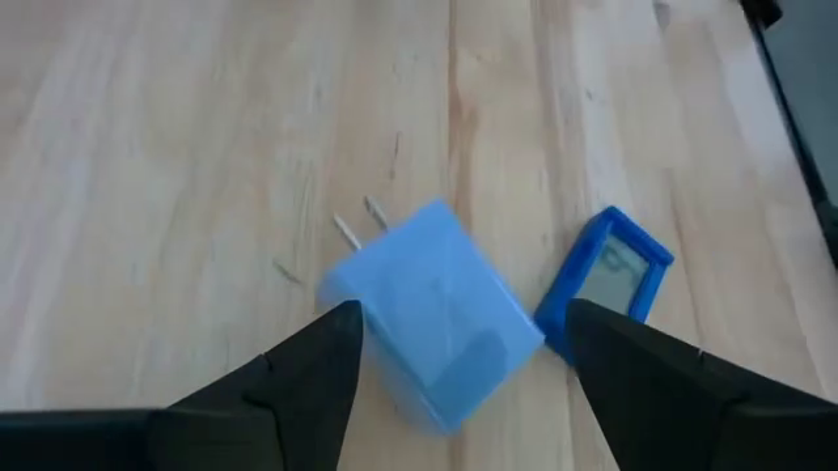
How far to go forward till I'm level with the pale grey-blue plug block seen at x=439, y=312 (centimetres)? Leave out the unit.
1.0
